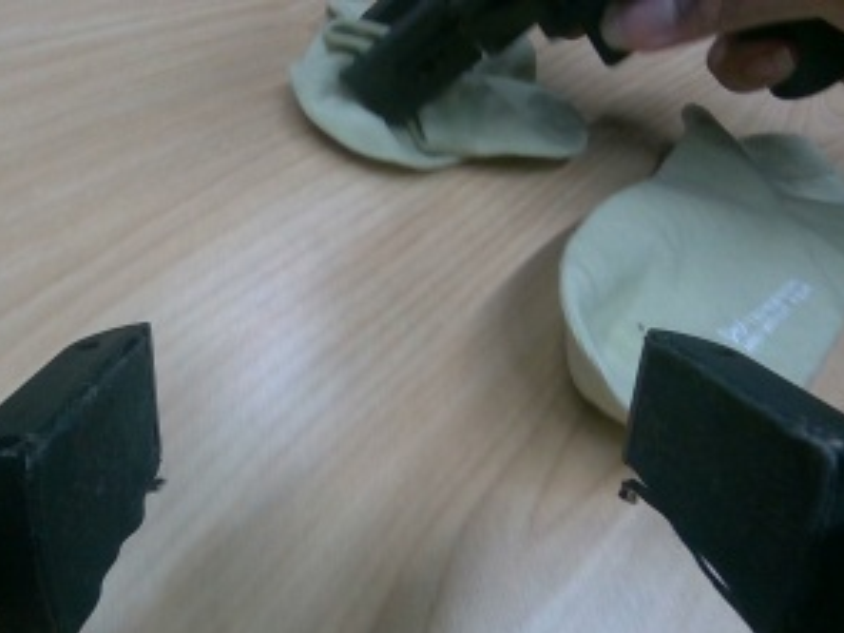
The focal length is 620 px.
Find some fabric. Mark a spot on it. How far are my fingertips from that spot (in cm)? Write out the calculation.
Where the fingertips would meet: at (389, 383), depth ~ 11.4 cm
Fabric: at (734, 252), depth ~ 19.9 cm
Ahead = object depth - fingertip depth = 19.9 - 11.4 = 8.5 cm
Right of the fingertips ~ 11.9 cm
Down from the fingertips ~ -3.7 cm
Straight-line distance = sqrt(ahead**2 + right**2 + down**2) = sqrt(8.5**2 + 11.9**2 + (-3.7)**2) = 15.1 cm
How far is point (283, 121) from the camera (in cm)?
20.7
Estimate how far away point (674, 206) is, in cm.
20.0
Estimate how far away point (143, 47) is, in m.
0.22
